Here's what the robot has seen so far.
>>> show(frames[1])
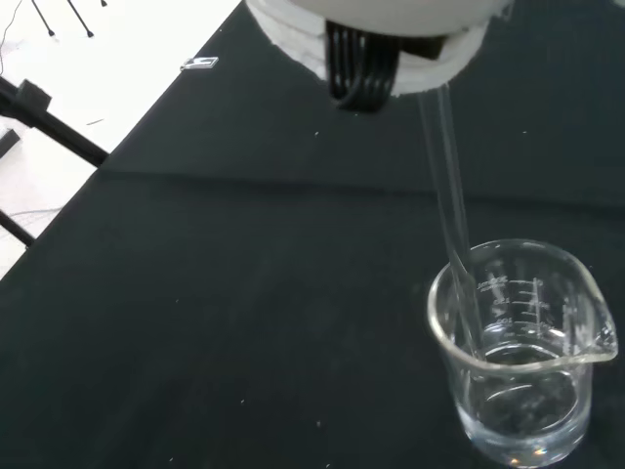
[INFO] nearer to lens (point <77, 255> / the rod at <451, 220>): the rod at <451, 220>
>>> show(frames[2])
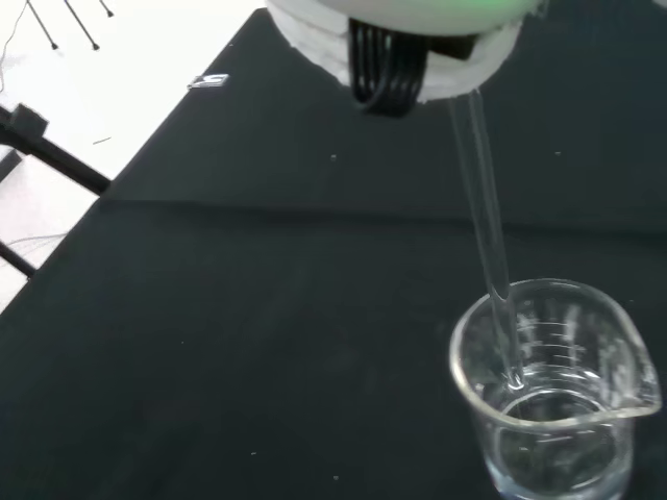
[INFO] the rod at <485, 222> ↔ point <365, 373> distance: 130 millimeters
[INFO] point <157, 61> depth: 2565 millimeters
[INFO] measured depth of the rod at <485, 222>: 418 millimeters
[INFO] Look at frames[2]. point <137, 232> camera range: 538 millimeters
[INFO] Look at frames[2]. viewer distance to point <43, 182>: 2279 millimeters
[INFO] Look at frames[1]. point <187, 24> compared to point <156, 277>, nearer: point <156, 277>
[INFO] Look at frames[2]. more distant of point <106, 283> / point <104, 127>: point <104, 127>
